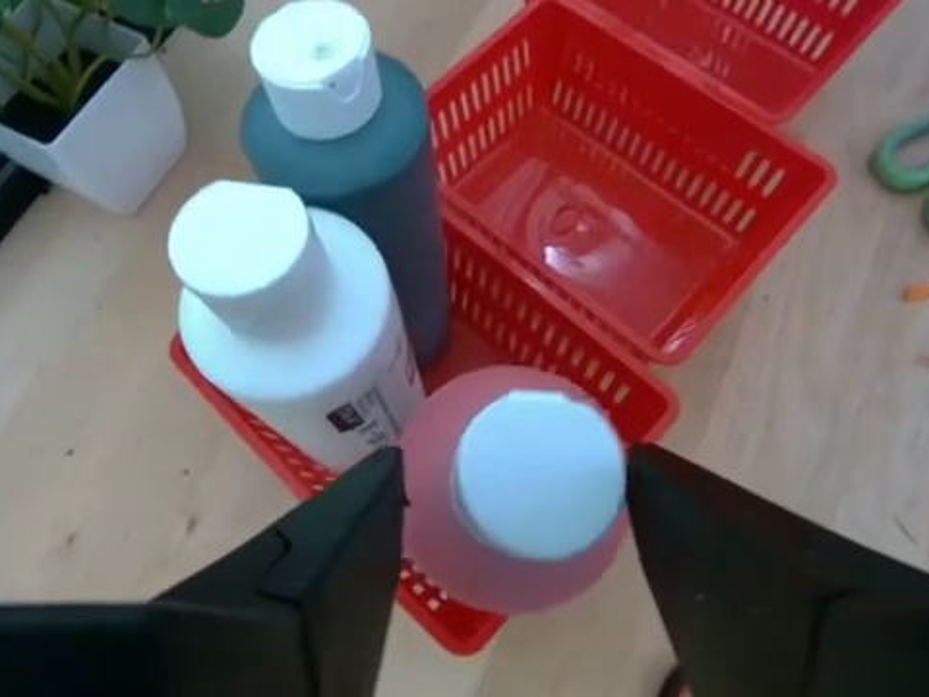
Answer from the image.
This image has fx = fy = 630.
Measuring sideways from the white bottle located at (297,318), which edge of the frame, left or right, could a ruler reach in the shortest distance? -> Left.
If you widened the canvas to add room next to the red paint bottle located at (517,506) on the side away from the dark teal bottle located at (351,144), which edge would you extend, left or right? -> Right.
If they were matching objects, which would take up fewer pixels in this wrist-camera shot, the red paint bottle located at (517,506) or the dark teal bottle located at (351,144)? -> The dark teal bottle.
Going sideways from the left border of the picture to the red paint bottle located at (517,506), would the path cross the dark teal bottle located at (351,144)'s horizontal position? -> Yes.
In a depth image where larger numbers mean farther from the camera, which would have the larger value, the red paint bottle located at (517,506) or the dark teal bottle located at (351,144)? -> The dark teal bottle.
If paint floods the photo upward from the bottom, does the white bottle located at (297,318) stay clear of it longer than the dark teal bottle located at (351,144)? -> No.
